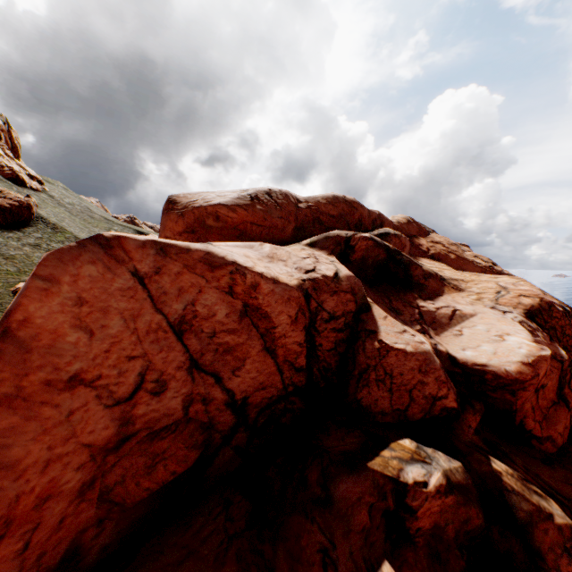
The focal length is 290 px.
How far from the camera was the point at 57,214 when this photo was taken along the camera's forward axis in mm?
52969

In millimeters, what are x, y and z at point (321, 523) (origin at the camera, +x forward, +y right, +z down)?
(10516, 1298, 8725)

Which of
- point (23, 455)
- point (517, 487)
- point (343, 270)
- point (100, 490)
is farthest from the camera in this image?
point (343, 270)

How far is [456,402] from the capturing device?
14281 mm

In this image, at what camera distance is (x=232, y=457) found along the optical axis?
537 inches

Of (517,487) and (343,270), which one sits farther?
(343,270)

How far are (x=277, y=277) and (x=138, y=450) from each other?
375 inches

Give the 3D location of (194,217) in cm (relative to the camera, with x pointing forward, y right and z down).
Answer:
(2331, -747, -557)

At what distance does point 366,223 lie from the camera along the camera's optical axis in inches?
1133

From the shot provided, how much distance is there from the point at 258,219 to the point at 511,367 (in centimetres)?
1940

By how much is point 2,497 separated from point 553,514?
63.4 ft

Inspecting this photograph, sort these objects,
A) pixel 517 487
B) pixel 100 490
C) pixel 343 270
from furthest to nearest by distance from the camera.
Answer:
pixel 343 270, pixel 517 487, pixel 100 490

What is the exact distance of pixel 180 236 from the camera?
24375 mm

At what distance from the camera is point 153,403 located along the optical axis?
1160 cm

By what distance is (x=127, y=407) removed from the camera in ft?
35.9

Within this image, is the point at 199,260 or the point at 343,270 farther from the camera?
the point at 343,270

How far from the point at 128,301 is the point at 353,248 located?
15.7 meters

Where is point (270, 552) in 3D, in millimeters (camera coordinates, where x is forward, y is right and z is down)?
(9406, -514, 8774)

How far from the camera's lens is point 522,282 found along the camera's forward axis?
22859mm

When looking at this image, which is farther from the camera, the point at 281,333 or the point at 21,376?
the point at 281,333

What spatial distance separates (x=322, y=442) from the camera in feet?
44.4

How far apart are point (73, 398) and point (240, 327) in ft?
22.8

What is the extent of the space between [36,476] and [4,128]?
270 ft
